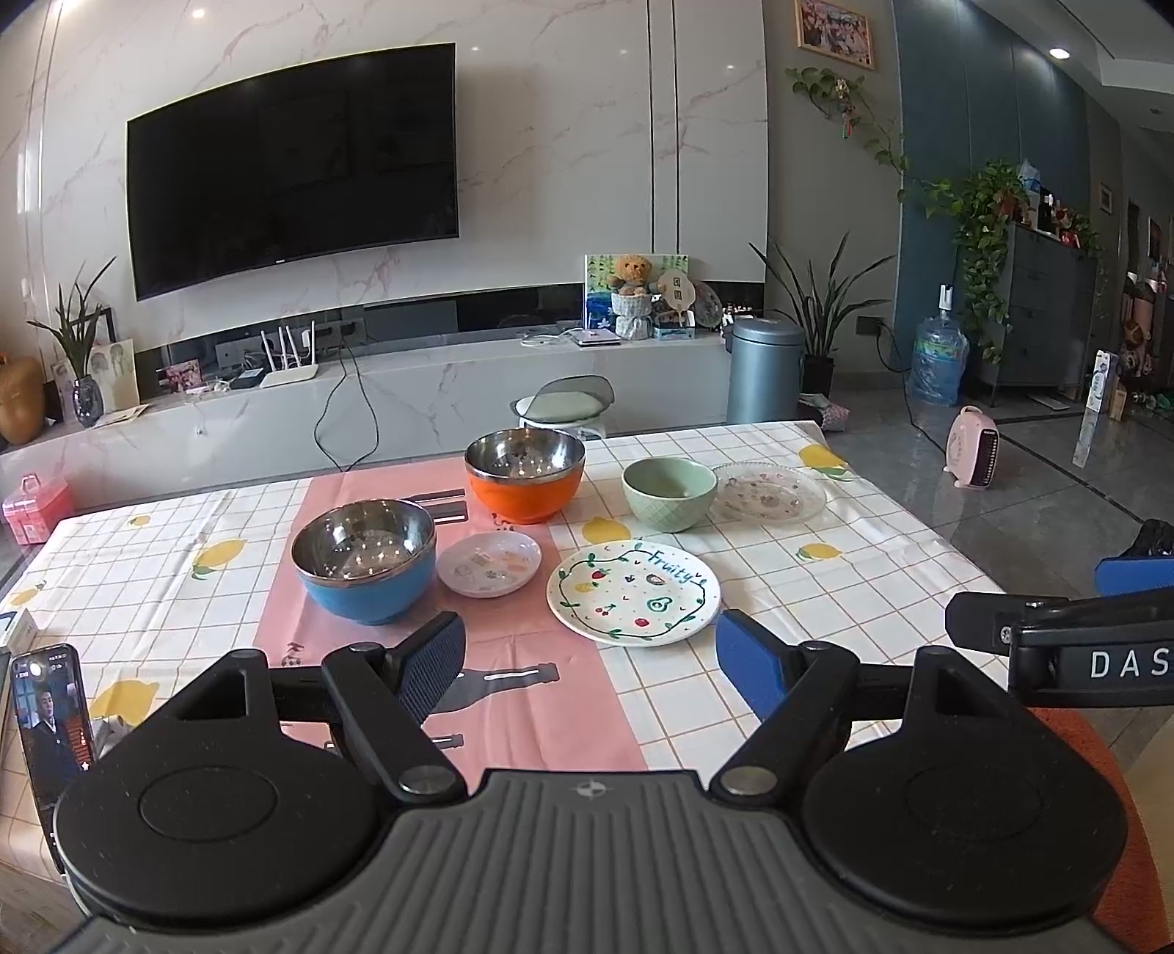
Query: Picture the camera frozen in place: which way must the blue bowl located at (x=373, y=555) move to reach the horizontal centre of the image?
Result: right
Query: Looking at the picture, would you say the green bowl located at (x=658, y=505) is left or right of the blue bowl located at (x=373, y=555)?
Result: right
Query: Is the green bowl located at (x=658, y=505) broader than 0.1 meters? Answer yes or no.
Result: no
